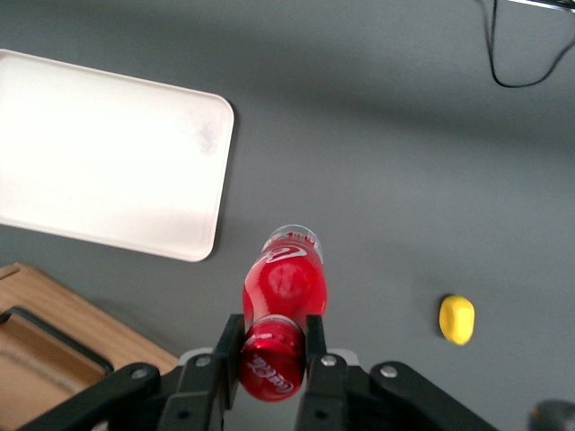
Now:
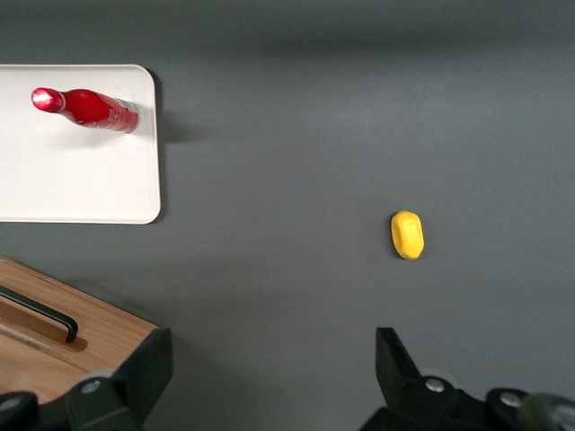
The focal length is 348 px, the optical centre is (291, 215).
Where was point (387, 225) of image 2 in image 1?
[437, 305]
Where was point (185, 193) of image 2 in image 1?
[241, 236]
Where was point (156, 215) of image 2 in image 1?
[206, 256]
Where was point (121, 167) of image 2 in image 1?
[178, 197]
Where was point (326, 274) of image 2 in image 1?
[366, 340]
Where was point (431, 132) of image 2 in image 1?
[501, 224]
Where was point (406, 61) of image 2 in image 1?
[495, 151]
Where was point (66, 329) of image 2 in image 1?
[102, 372]
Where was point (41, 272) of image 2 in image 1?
[66, 287]
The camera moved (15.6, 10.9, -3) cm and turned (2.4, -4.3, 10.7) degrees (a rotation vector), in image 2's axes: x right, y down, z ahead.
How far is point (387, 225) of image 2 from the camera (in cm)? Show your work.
Match in image 1: (437, 305)
Lens distortion: small
Corrected for the turn = (437, 305) rotated by (-2.4, 4.3, -10.7) degrees = (487, 292)
Disparity in x = 487 − 387 = 100 px
Pixels from centre = 487 − 291 = 196 px
Depth = (focal length × move right − pixels from centre × move ahead) ÷ disparity = (348 × 15.6 − 196 × (-3)) ÷ 100 = (5428.8 − (-588)) ÷ 100 = 6016.8 ÷ 100 = 60.2 cm
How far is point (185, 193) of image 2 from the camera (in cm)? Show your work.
Match in image 1: (241, 236)
Lens distortion: small
Corrected for the turn = (241, 236) rotated by (-2.4, 4.3, -10.7) degrees = (273, 257)
Disparity in x = 273 − 185 = 88 px
Pixels from centre = 273 − 291 = -18 px
Depth = (focal length × move right − pixels from centre × move ahead) ÷ disparity = (348 × 15.6 − (-18) × (-3)) ÷ 88 = (5428.8 − 54) ÷ 88 = 5374.8 ÷ 88 = 61.1 cm
